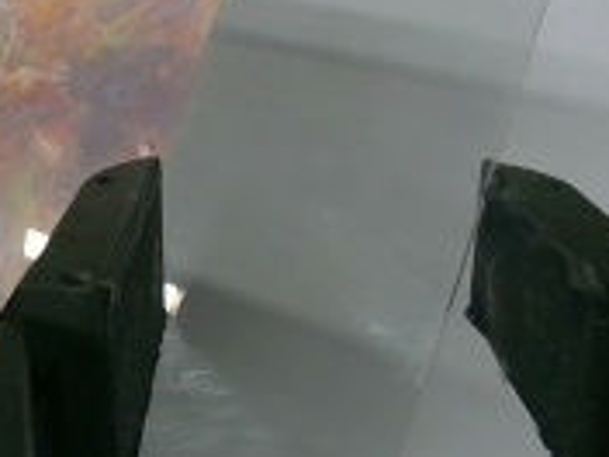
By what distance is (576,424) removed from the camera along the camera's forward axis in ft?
0.260

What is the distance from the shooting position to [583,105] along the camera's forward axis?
0.715ft

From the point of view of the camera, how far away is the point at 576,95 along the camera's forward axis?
0.721 ft

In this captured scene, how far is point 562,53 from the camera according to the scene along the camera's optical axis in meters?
0.226

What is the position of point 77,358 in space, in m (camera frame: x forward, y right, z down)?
(0.073, -0.022, 0.012)

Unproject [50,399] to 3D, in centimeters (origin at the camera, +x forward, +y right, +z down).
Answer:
(7.4, -2.5, 1.7)

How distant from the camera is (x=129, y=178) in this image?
0.102 meters

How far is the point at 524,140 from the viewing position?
21.8cm

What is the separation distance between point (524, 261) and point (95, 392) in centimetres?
5.0

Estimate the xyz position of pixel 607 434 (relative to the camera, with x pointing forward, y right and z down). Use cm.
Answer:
(7.8, 3.0, 2.0)

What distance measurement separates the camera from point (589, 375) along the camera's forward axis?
0.076 metres

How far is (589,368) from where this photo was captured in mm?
76

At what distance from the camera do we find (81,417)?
2.96 inches
